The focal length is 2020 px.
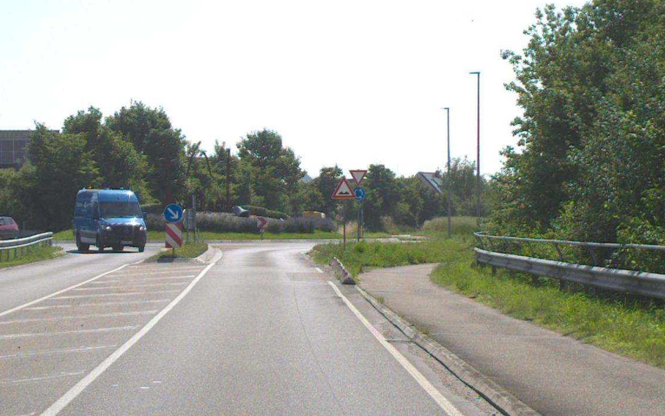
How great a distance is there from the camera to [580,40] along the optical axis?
5137 centimetres

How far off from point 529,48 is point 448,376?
1315 inches

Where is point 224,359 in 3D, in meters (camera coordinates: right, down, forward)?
(-1.19, 1.66, 22.22)

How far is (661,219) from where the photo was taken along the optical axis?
31.1 metres

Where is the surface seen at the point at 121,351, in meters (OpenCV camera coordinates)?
(-2.44, 1.64, 23.20)

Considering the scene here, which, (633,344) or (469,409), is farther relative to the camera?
(633,344)

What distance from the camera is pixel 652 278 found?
91.9ft

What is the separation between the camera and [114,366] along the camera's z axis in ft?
68.8

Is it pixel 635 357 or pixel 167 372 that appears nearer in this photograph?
pixel 167 372

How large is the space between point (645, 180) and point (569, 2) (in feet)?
64.7

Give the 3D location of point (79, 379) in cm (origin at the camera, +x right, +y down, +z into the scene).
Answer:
(-243, 163, 1931)

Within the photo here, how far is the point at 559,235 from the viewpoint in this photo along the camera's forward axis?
4236 cm

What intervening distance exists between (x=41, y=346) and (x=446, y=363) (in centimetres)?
511

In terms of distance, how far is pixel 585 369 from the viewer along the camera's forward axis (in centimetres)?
1987

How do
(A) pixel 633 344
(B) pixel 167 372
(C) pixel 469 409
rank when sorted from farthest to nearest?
(A) pixel 633 344 > (B) pixel 167 372 > (C) pixel 469 409

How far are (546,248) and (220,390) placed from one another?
24759 mm

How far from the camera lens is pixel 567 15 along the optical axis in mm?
52659

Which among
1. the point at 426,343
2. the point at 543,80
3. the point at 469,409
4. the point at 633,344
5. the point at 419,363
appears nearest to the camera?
the point at 469,409

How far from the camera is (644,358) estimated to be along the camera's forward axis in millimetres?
21958

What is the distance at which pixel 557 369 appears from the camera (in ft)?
64.8

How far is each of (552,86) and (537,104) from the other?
4.73 metres

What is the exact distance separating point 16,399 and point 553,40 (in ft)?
114

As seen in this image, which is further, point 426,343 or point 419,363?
point 426,343
